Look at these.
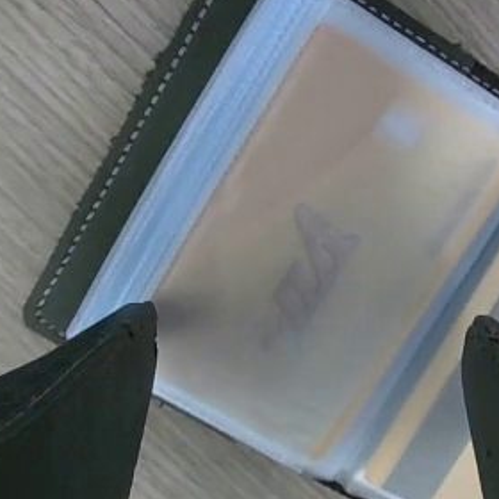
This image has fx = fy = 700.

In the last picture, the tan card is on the right.
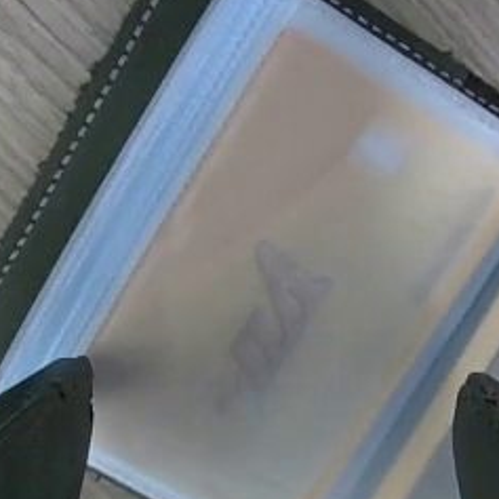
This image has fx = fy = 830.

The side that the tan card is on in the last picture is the right.
